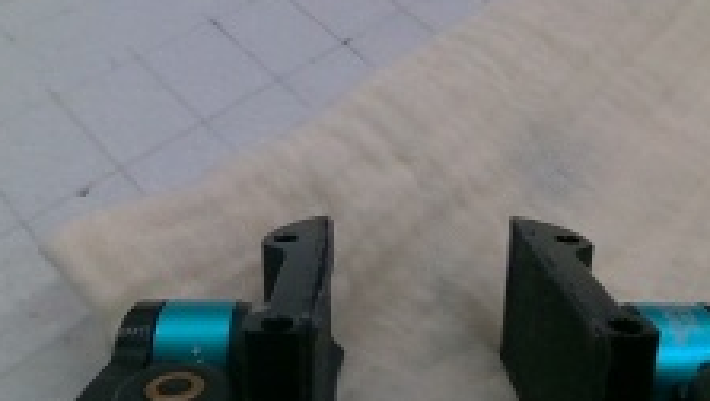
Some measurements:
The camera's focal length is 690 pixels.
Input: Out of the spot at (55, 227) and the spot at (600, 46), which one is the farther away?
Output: the spot at (600, 46)
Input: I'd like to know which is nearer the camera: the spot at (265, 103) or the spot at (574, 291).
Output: the spot at (574, 291)
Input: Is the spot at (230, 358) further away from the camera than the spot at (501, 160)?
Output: no
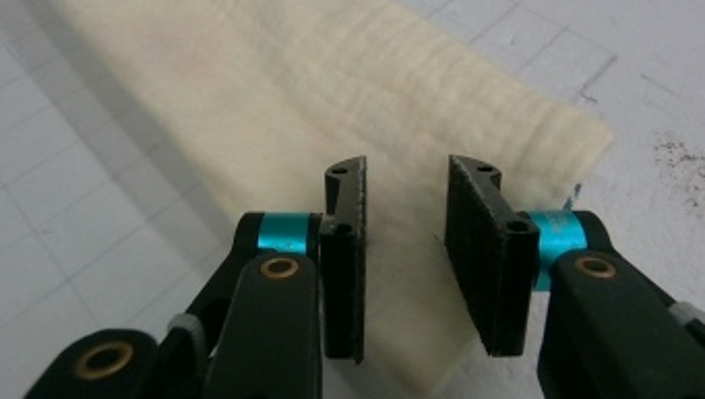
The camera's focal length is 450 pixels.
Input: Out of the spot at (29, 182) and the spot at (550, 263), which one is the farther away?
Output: the spot at (29, 182)
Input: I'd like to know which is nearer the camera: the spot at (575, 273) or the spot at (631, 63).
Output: the spot at (575, 273)
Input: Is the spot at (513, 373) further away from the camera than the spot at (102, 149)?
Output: no
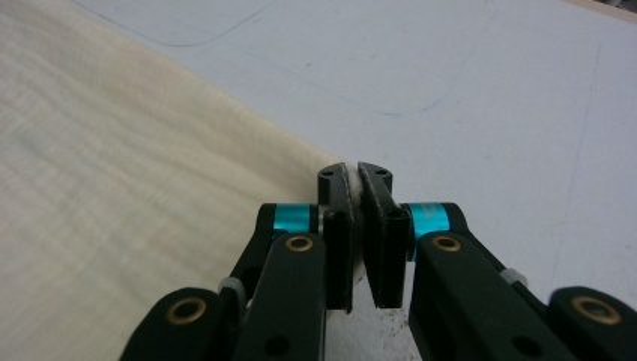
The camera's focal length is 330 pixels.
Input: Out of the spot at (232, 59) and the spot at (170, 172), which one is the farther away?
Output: the spot at (232, 59)
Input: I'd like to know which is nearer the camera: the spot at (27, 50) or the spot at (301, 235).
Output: the spot at (301, 235)
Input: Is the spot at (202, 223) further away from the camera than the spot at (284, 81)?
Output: no
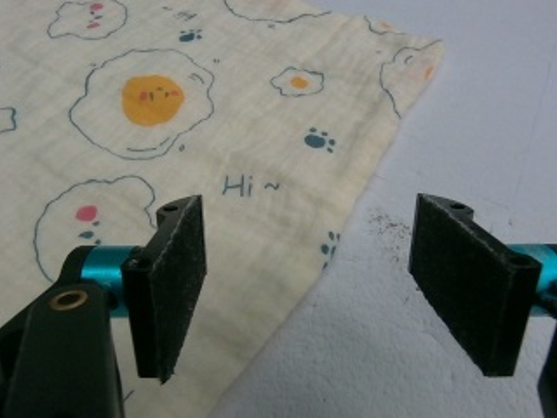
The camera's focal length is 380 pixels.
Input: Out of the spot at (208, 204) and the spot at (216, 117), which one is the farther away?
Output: the spot at (216, 117)
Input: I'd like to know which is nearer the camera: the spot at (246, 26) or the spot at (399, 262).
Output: the spot at (399, 262)
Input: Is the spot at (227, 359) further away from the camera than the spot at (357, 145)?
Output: no
